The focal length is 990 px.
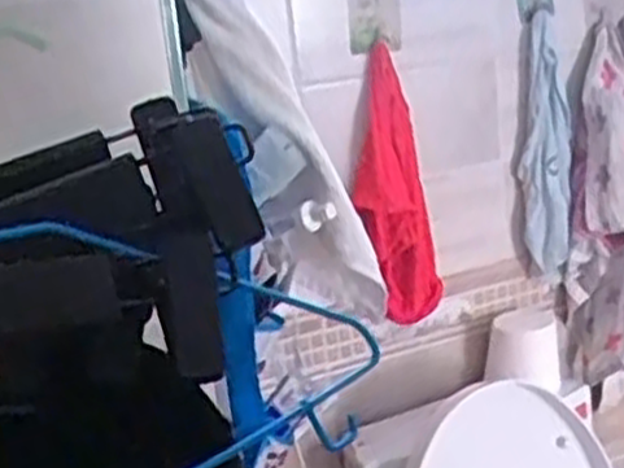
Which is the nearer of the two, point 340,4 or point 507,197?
point 340,4

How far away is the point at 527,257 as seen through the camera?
148.3 cm

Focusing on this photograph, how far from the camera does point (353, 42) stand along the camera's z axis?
4.254ft

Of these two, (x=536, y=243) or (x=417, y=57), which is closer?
(x=417, y=57)

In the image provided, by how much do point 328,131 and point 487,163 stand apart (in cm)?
27.5

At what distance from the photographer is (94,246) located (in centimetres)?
41.1

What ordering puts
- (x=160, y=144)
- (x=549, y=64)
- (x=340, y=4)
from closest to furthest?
1. (x=160, y=144)
2. (x=340, y=4)
3. (x=549, y=64)

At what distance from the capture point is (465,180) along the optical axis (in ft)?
4.70

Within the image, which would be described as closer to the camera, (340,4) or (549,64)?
(340,4)

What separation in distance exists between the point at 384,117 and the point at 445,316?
367mm

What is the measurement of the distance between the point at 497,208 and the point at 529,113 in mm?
150

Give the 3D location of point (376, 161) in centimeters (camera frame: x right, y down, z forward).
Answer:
(8.4, -9.4, 128.0)

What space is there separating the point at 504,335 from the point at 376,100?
1.464ft

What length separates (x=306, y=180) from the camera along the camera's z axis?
3.243 ft

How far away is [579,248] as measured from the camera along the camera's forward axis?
1502 mm

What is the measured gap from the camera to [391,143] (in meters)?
1.29

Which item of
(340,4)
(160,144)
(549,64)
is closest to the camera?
(160,144)

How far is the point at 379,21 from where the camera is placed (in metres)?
1.32

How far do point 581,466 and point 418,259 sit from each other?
0.39 m

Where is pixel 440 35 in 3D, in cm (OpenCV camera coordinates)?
(17.7, -27.3, 135.1)

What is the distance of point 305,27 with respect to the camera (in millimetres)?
1273

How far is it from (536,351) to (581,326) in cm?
16.5

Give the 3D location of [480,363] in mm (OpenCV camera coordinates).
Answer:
(254, 196, 1481)
